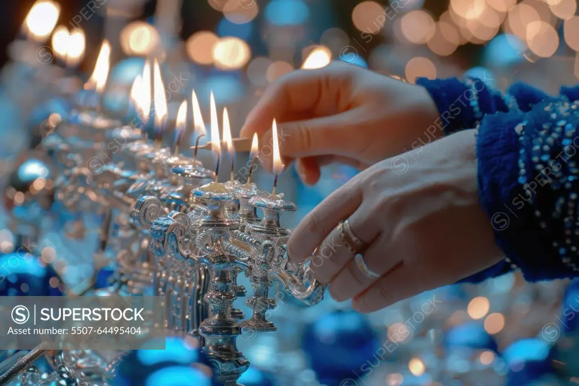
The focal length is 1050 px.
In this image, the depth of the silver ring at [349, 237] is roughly 51.5 cm.
